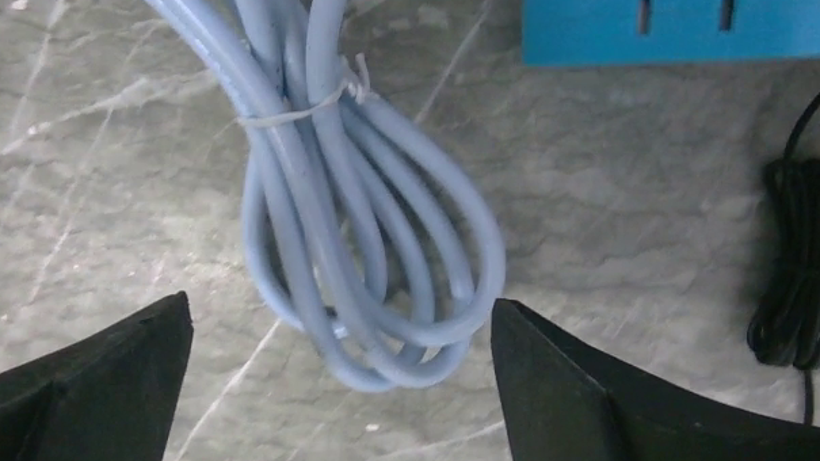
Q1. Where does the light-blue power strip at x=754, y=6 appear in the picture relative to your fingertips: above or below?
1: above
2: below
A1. 1

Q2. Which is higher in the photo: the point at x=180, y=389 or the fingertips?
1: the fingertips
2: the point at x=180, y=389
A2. 1

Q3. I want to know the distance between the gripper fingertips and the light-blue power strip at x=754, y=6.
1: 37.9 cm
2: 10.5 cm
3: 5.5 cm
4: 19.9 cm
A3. 2

